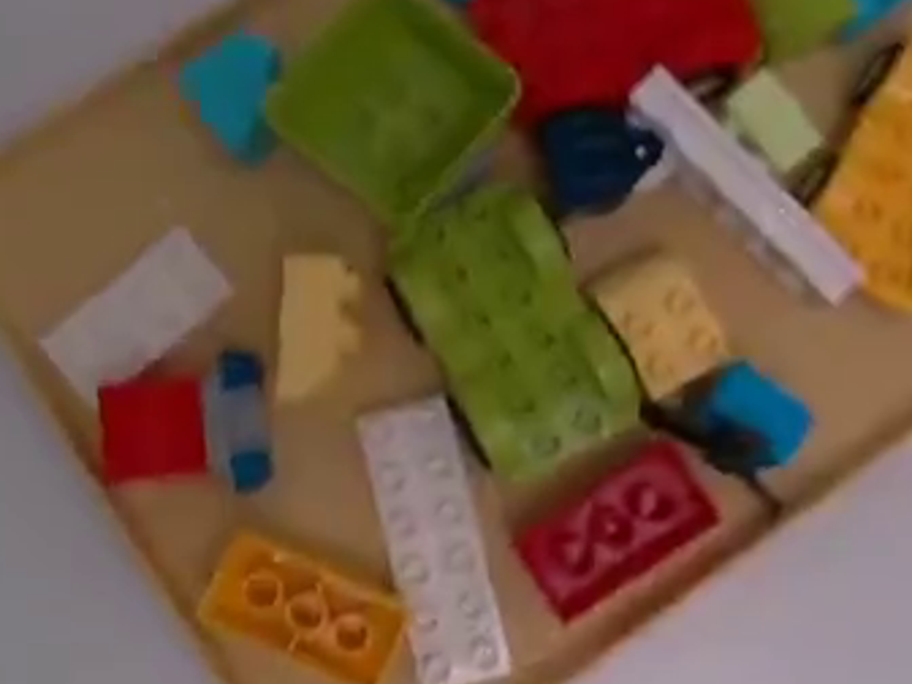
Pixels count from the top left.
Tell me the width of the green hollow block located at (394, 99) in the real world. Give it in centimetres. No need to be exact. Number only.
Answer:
7
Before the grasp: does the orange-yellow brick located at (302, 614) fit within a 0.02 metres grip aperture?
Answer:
No
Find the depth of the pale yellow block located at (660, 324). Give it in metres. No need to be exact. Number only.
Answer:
0.36
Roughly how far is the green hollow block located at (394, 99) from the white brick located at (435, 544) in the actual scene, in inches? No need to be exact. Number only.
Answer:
6
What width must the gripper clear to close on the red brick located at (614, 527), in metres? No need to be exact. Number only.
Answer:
0.04
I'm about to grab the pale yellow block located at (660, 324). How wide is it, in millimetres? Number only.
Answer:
32
